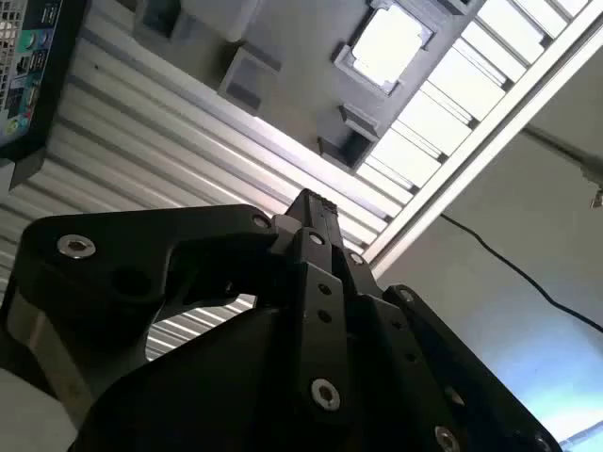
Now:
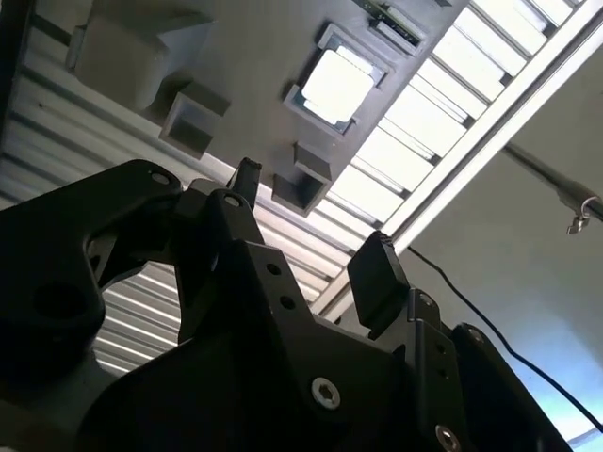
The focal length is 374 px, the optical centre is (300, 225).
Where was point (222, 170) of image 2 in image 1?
[268, 134]
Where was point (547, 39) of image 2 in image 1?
out of view
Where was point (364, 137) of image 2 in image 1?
[406, 101]
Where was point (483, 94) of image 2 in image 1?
[523, 57]
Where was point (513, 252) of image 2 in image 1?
[521, 245]
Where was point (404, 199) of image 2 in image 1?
[441, 163]
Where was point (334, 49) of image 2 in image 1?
[387, 8]
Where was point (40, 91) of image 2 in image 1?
[97, 53]
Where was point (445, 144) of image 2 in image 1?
[483, 108]
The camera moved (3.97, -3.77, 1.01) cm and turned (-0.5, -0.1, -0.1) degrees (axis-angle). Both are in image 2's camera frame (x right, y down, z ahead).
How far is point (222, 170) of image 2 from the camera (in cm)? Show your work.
Match in image 1: (268, 134)
Lens distortion: small
With the camera's turn undone = (268, 134) rotated by (0.5, 0.1, 0.1) degrees = (269, 130)
Disparity in x = 269 - 222 = 47 px
Pixels from centre = 269 - 300 = -31 px
Depth = (focal length * move right - pixels from centre * move ahead) / disparity = (374 * 3.97 - (-31) * 1.01) / 47 = (1484.78 - (-31.31)) / 47 = 1516.09 / 47 = 32.3 cm
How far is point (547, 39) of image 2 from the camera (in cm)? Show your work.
Match in image 1: out of view, so can't triangulate
Depth ~ 27.5 cm
